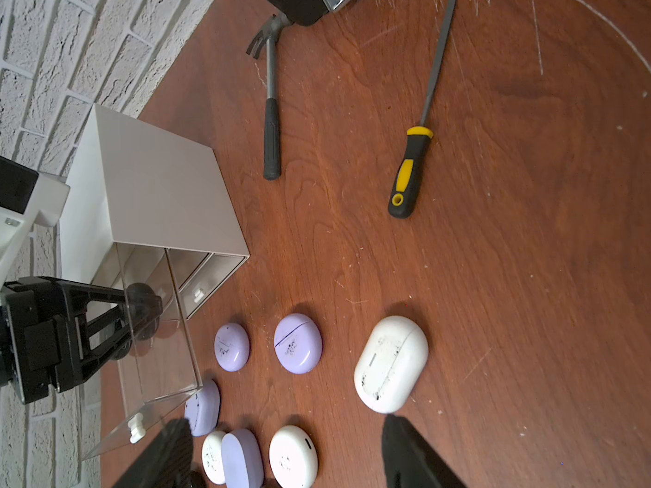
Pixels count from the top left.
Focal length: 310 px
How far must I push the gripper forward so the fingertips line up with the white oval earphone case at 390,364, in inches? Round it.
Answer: Looks like 4 inches.
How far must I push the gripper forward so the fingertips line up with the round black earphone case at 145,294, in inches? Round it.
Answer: Looks like 7 inches.
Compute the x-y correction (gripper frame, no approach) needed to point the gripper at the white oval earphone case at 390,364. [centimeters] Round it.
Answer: Shift 7 centimeters to the right and 6 centimeters down.
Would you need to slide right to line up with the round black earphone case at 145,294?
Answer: no
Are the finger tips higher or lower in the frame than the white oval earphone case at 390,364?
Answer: The finger tips are lower in the frame.
